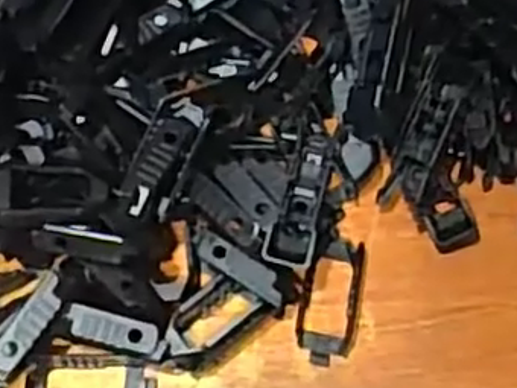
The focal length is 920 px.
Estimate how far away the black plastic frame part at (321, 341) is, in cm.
38.0
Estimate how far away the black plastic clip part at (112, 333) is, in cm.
36.8
